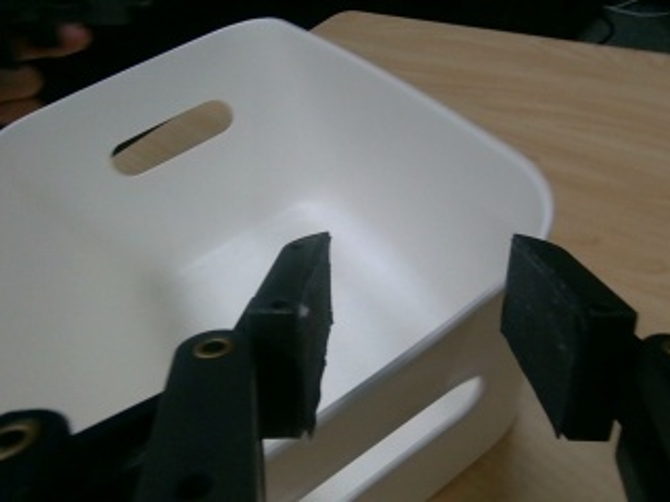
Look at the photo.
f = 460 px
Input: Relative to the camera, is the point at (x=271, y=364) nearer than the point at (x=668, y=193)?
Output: yes
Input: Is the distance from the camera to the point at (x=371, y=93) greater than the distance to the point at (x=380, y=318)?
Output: no
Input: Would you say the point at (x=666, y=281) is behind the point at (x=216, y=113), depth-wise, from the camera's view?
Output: no
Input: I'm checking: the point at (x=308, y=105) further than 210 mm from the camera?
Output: yes
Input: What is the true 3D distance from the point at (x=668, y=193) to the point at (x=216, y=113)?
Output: 467 mm
